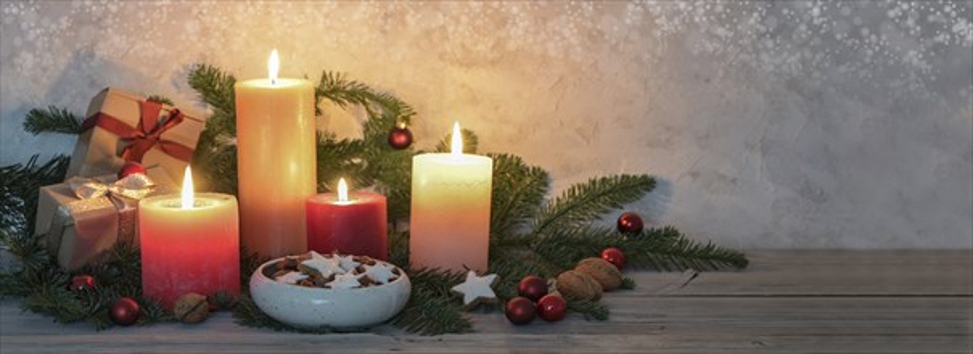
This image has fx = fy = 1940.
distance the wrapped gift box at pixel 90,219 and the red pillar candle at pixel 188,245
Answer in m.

From the wrapped gift box at pixel 90,219 to the red pillar candle at pixel 188,245 it is 0.09 m.

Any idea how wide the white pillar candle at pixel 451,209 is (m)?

The true width of the white pillar candle at pixel 451,209 is 0.07 m.

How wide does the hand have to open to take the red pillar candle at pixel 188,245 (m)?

The red pillar candle at pixel 188,245 is roughly 0.08 m across.

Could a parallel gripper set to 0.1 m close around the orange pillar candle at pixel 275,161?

Yes

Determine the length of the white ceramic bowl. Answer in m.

Physically, the white ceramic bowl is about 0.12 m in length.

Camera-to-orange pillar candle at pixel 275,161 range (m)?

From the viewpoint of this photo, the orange pillar candle at pixel 275,161 is 1.71 m away.

